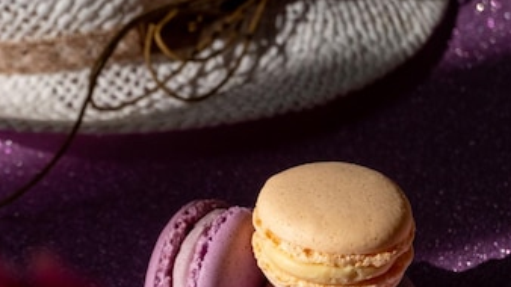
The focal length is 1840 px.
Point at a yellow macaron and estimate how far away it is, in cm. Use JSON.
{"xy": [333, 233], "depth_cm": 49.5}
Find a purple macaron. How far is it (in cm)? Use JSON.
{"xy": [206, 280], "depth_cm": 51.2}
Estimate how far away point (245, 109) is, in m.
0.598
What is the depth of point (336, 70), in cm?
60.7
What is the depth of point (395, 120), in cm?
62.8
